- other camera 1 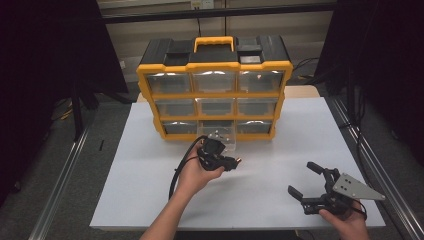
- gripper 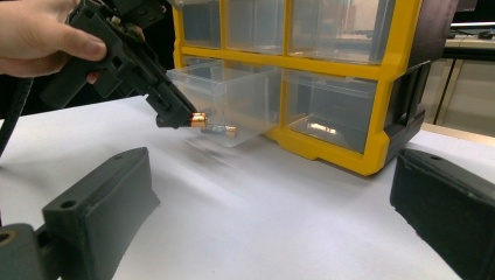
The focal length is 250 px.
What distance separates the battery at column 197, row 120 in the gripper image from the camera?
24.3 cm.
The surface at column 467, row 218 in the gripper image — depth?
6.4 cm.
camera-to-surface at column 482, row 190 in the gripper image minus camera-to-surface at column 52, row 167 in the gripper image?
-25.5 cm.
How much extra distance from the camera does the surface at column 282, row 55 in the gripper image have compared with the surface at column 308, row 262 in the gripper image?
13.0 cm.
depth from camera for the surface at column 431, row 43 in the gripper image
25.4 cm.
